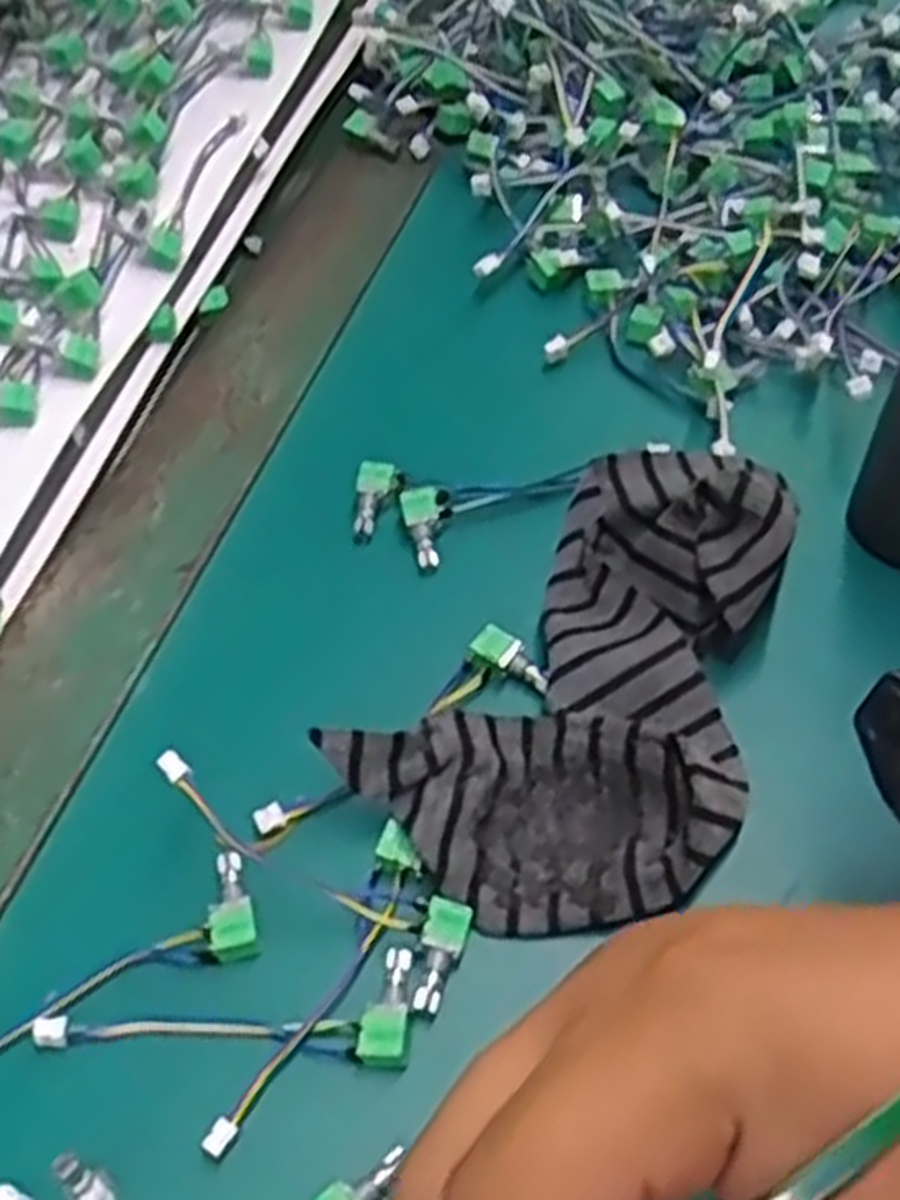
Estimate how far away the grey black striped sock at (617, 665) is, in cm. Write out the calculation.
Edge pixels: (420, 859), (795, 503)
Real size ≈ 14.9 cm
Size in the image = √((795 - 420)² + (859 - 503)²) = 517 px
Focal length ≈ 1200 px
Depth = focal length · real size / size in the image = 1200 · 14.9 / 517 = 34.6 cm
